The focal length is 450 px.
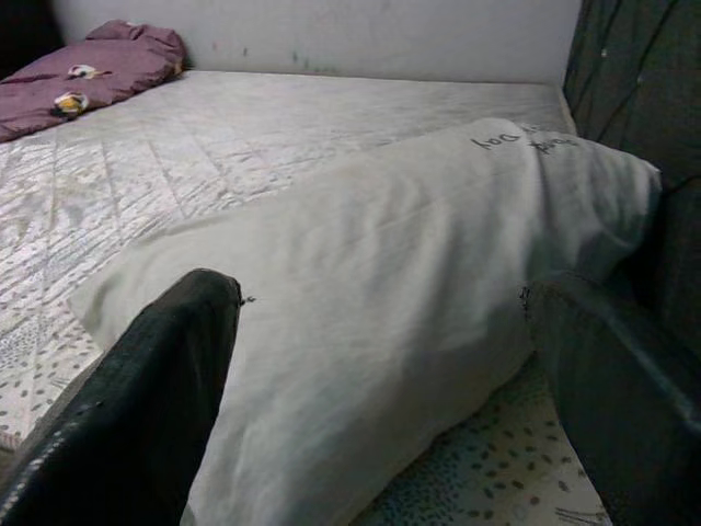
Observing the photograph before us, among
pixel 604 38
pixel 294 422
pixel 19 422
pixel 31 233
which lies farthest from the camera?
pixel 604 38

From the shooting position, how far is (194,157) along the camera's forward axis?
0.927 metres

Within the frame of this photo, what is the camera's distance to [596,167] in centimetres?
47.4

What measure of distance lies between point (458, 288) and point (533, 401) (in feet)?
0.511

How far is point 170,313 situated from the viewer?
7.4cm

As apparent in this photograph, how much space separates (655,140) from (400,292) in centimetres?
42.5

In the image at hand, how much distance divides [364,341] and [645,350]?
0.217 m

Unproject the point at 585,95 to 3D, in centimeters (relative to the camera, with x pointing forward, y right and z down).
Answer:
(92.7, 49.2, -33.4)

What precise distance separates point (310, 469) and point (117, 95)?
4.570 feet

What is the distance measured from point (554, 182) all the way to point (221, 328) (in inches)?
16.38

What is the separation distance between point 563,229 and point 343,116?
0.815 meters

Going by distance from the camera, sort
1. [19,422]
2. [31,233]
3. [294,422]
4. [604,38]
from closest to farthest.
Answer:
[294,422] < [19,422] < [31,233] < [604,38]

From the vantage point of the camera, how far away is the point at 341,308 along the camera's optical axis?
0.293m

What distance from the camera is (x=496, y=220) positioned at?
373mm

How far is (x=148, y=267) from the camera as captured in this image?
1.278 feet

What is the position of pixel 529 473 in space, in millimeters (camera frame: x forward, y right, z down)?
(344, 140, 167)

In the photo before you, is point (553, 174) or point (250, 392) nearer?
point (250, 392)

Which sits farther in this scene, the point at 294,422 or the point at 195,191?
the point at 195,191

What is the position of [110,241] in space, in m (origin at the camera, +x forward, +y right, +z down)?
(0.665, -0.354, -0.023)

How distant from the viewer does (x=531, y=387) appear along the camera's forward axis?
40.8 cm

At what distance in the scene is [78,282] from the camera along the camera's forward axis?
582 mm

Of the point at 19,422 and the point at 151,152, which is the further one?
the point at 151,152

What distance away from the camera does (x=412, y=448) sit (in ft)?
0.935
